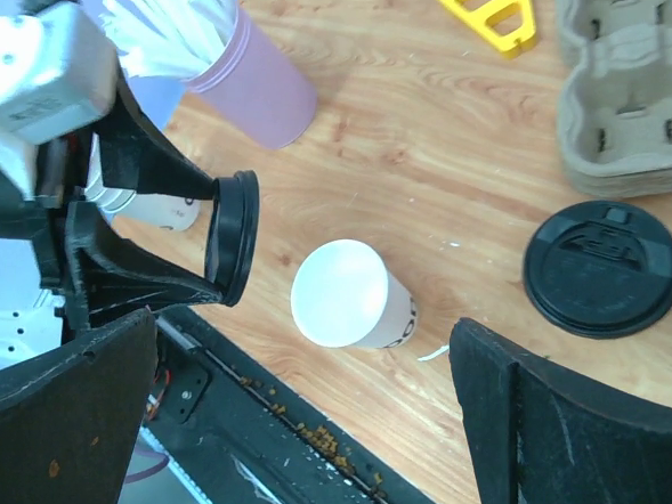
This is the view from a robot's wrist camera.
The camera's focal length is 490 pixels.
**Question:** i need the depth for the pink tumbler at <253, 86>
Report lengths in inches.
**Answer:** approx. 21.2 inches

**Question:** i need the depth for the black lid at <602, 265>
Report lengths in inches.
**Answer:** approx. 11.8 inches

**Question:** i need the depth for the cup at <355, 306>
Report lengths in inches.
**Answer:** approx. 15.5 inches

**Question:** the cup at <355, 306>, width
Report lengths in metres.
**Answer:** approx. 0.102 metres

